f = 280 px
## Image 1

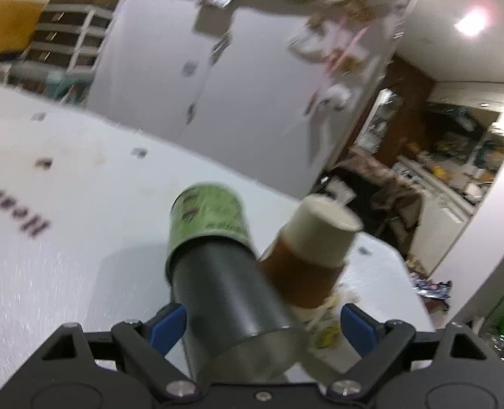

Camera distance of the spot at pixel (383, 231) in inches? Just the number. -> 41.2
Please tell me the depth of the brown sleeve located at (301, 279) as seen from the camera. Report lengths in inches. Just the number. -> 8.7
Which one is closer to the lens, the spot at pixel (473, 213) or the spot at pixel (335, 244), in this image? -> spot at pixel (335, 244)
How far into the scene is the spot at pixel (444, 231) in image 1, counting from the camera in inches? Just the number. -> 61.7
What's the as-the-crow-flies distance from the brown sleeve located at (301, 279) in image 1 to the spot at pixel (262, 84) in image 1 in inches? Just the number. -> 37.1
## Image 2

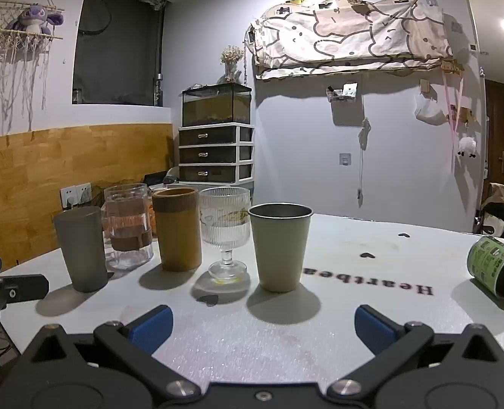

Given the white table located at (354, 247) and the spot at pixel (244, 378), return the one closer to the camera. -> spot at pixel (244, 378)
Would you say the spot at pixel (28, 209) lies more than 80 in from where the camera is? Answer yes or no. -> No.
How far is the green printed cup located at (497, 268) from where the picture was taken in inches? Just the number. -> 10.3
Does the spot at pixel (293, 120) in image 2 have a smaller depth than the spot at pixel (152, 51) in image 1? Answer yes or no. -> No.
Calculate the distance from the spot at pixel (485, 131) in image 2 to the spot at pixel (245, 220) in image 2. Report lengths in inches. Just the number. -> 48.6
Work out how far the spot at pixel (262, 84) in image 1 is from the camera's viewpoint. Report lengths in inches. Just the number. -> 39.7
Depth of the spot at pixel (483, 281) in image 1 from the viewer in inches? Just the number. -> 41.6
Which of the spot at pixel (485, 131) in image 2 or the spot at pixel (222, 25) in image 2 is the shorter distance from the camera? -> spot at pixel (485, 131) in image 2
